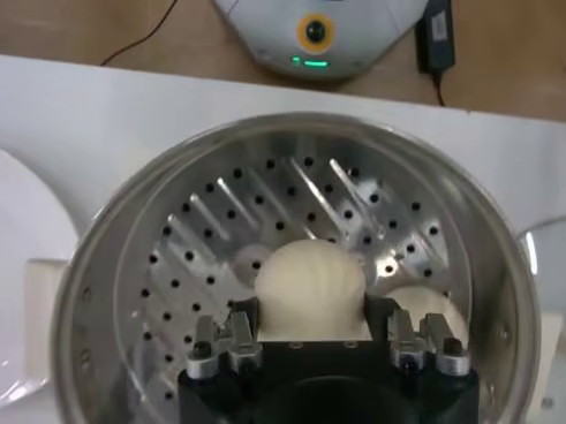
- Which one is farther, camera-wise: point (70, 280) or point (121, 339)?
= point (121, 339)
- Looking at this photo, what's the depth of point (311, 227) in inches?
= 11.1
- Using depth, how far is point (15, 385) from point (450, 20) in inches?
= 50.2
- What's the z-distance of point (141, 159) from the camera in inches?
= 16.6
- Tell me how far into the scene point (274, 68) sits, measured from the camera. Report lengths in inches.
= 38.7
